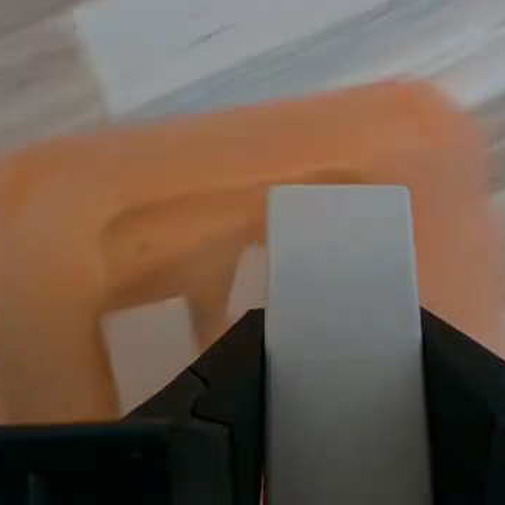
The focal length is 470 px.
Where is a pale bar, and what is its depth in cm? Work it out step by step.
Location: (340, 333)
Edge pixels: (265, 344), (420, 344)
Apparent size = 420 - 265 = 155 px
Real size ≈ 2.9 cm
Distance from the camera = focal length * real size / apparent size = 470 * 2.9 / 155 = 8.8 cm
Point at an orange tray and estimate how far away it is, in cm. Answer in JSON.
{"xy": [36, 233], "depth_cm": 16.9}
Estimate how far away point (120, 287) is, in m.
0.171
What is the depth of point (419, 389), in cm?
8.4
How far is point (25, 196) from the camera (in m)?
0.171
